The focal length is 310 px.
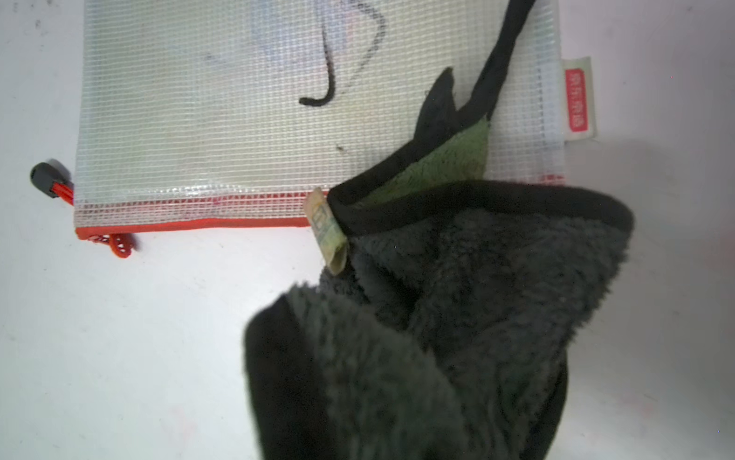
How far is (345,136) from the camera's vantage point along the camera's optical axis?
143mm

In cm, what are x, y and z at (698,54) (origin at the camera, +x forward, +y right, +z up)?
(11.5, 12.8, 6.3)

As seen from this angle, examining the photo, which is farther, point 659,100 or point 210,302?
point 210,302

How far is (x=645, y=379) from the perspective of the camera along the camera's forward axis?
0.405 feet

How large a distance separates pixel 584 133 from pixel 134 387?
0.25 meters

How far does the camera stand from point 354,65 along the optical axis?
0.14 m

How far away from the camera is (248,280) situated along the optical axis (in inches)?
6.27

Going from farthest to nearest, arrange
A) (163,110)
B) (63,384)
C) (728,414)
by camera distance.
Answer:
1. (63,384)
2. (163,110)
3. (728,414)

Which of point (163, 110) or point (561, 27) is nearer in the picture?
point (561, 27)

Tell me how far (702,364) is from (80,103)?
1.048 feet

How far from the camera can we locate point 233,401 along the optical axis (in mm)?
166

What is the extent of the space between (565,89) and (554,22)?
0.086 ft

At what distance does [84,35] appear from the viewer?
179 millimetres

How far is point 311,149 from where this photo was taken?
147 mm

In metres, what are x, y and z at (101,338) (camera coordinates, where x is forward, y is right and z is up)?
(0.185, -0.151, -0.058)

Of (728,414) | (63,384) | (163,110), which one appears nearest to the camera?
(728,414)

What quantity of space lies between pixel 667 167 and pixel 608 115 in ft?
0.10

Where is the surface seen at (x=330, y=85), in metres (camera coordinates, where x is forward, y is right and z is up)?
(0.144, -0.017, 0.063)

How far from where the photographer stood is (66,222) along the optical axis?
0.19 m

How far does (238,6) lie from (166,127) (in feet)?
0.22

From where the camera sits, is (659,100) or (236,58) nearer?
(659,100)

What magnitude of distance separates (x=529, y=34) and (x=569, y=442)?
158 millimetres

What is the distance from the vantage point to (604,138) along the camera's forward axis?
12.2 cm
